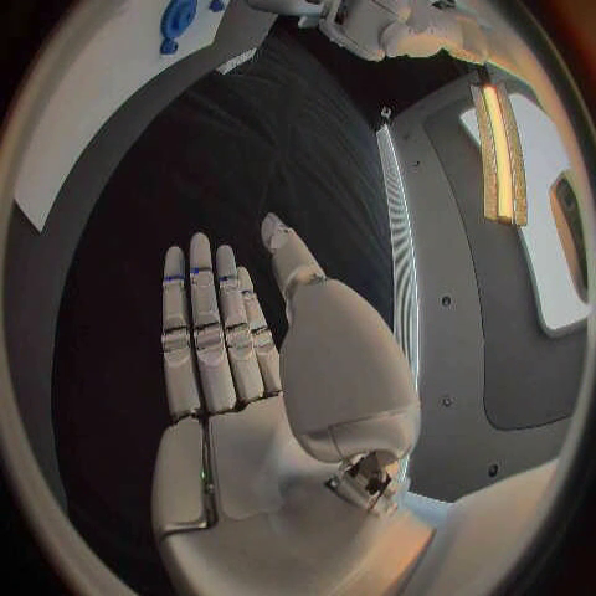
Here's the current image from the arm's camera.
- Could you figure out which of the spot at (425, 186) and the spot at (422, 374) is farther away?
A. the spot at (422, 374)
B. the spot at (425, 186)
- B
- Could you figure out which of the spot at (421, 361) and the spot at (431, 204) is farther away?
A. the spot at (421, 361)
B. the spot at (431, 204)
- B
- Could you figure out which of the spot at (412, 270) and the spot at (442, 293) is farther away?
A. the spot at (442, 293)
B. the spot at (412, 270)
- B
